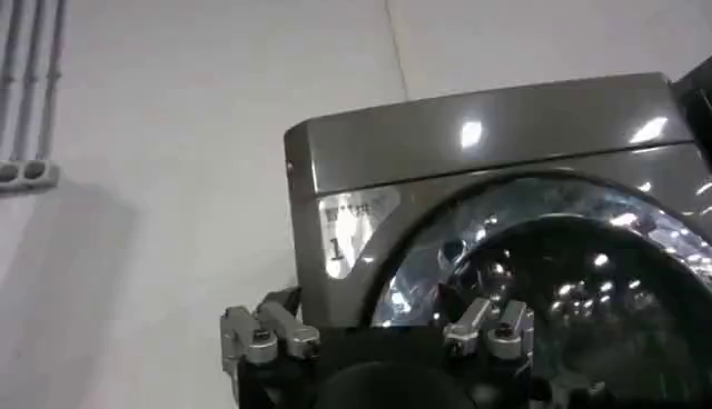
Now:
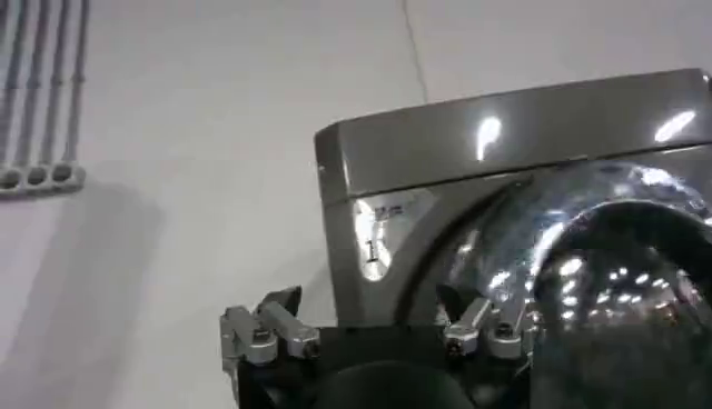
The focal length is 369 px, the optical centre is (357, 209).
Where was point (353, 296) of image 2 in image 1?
[319, 295]
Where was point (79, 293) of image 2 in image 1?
[50, 295]
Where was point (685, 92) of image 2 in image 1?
[651, 95]
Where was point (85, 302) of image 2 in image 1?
[56, 304]
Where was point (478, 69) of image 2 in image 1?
[461, 71]
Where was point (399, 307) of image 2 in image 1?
[365, 307]
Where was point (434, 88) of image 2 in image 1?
[414, 87]
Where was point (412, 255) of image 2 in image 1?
[377, 253]
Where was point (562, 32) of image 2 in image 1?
[543, 36]
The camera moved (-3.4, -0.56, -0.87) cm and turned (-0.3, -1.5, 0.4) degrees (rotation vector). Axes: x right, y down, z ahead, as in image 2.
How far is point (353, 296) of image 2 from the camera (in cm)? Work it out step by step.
In image 1: (319, 295)
Lens distortion: small
With the camera's turn undone = (319, 295) rotated by (0.3, 1.5, -0.4) degrees = (329, 293)
Disparity in x = 329 - 353 = -24 px
Pixels from centre = 329 - 357 = -28 px
Depth = (focal length * move right - pixels from centre * move ahead) / disparity = (369 * (-3.4) - (-28) * (-0.87)) / (-24) = (-1254.6 - 24.36) / (-24) = -1278.96 / (-24) = 53.3 cm
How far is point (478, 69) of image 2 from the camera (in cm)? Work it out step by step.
In image 1: (461, 71)
Lens distortion: small
With the camera's turn undone = (461, 71) rotated by (0.3, 1.5, -0.4) degrees = (471, 67)
Disparity in x = 471 - 478 = -7 px, too small to triangulate
Estimated depth ~ 148.6 cm
